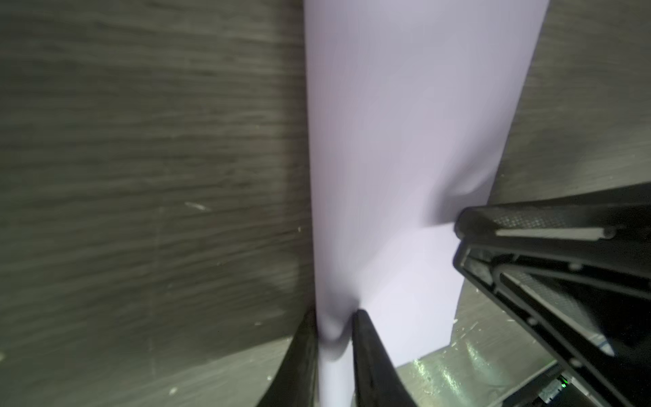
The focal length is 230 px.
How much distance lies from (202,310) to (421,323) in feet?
0.37

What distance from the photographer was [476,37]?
0.07 metres

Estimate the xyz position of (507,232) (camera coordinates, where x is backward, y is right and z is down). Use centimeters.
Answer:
(-9.8, 7.5, 1.5)

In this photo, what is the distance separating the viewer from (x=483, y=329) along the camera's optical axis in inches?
6.92

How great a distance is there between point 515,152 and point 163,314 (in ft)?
0.49

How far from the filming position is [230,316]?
0.260 ft

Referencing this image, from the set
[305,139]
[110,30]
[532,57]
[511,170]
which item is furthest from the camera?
[511,170]

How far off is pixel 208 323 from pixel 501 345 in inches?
10.01

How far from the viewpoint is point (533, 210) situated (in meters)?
0.09

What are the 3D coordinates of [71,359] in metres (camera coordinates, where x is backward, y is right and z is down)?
(-0.064, -0.073, 0.043)

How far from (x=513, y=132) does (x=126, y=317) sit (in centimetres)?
15.3

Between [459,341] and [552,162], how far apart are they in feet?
0.42

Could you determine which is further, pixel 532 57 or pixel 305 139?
pixel 532 57

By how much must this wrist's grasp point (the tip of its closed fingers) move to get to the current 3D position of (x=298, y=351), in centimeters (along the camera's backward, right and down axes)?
(2.5, -1.0, -0.6)

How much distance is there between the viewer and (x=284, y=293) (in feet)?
0.28

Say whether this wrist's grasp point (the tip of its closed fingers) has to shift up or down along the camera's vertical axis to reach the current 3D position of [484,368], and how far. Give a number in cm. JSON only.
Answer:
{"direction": "down", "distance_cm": 10.3}

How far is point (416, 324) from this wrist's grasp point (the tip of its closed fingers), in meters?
0.06

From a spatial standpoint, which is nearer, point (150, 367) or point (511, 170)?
point (150, 367)

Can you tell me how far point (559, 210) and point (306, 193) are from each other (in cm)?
9.8

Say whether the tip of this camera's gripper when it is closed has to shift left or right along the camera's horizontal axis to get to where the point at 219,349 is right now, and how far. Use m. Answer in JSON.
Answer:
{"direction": "left", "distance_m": 0.041}

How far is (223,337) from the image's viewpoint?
8.2cm

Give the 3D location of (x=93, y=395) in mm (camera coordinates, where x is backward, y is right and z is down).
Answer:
(-71, -74, 58)

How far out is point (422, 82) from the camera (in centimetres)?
6.8

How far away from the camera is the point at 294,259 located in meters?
0.08

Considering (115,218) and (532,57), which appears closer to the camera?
(115,218)

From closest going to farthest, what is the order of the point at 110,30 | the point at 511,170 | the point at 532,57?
the point at 110,30 < the point at 532,57 < the point at 511,170

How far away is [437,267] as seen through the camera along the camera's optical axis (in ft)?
0.37
